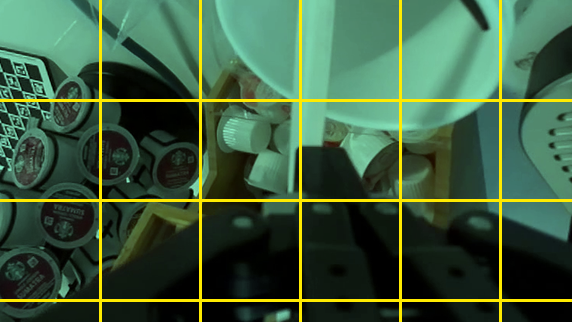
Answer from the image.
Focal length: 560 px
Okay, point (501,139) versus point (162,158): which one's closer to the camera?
point (501,139)
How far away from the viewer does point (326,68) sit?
~16.8 cm
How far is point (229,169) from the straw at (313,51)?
~27.1 cm
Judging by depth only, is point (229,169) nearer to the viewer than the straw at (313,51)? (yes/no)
no
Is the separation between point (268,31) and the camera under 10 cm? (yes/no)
no
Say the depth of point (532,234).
~12.6 cm
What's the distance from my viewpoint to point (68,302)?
~9.3 cm
